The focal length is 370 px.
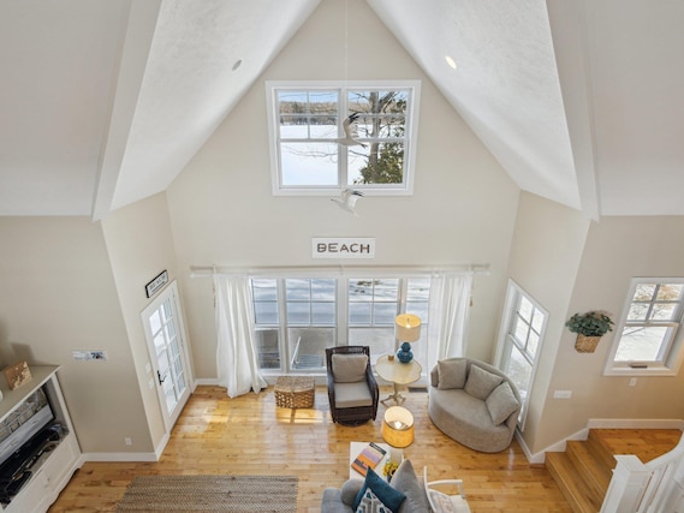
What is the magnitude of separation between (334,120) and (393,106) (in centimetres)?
83

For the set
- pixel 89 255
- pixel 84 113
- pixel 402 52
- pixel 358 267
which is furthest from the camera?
pixel 358 267

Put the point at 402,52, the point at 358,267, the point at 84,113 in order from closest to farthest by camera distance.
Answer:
1. the point at 84,113
2. the point at 402,52
3. the point at 358,267

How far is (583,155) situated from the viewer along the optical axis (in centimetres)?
295

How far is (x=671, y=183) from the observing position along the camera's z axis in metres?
3.28

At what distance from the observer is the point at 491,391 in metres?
5.16

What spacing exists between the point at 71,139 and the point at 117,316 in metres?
2.05

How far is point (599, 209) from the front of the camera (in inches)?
139

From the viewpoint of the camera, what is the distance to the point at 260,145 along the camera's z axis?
196 inches

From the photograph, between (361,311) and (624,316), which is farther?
(361,311)

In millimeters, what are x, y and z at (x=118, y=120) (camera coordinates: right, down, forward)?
(-1625, -987, 2641)

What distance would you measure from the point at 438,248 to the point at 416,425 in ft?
8.60

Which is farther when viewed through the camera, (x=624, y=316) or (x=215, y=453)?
(x=215, y=453)

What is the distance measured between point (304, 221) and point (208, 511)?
3.74 m

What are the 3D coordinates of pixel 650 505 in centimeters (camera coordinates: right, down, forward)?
(262, 211, 314)

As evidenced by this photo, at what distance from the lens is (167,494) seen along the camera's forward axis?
14.2 feet

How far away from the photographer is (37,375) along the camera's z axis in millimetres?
4030

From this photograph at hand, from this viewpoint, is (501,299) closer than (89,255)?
No

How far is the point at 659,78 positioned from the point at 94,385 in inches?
236

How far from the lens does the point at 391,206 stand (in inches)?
208

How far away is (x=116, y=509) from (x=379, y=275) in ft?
14.1

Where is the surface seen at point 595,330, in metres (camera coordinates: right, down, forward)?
(2.72, 0.80, 3.96)

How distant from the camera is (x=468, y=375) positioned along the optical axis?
544cm
